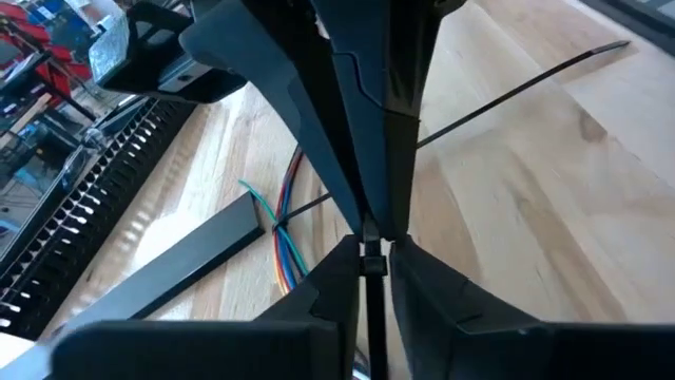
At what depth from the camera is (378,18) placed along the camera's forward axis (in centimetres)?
8.4

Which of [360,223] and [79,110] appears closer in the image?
[360,223]

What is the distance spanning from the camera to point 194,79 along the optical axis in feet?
0.485

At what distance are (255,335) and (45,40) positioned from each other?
4.746 m

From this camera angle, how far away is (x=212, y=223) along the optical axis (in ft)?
0.994

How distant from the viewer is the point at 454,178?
220mm

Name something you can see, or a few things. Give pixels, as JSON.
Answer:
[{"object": "thin black zip tie", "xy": [525, 87]}]

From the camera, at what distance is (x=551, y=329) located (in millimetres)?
36

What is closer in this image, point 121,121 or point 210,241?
point 210,241

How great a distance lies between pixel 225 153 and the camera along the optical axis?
0.395 metres

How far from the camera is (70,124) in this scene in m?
3.519

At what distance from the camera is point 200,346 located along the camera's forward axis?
0.115 feet

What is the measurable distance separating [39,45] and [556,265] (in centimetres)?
474.7

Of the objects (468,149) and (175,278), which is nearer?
(468,149)

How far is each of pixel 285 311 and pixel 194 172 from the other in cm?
38.3

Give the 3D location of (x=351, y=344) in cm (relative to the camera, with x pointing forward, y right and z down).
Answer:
(7.4, 0.3, 3.3)

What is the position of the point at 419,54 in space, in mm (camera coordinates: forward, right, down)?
(107, 25, -44)

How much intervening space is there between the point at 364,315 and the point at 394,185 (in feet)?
0.382
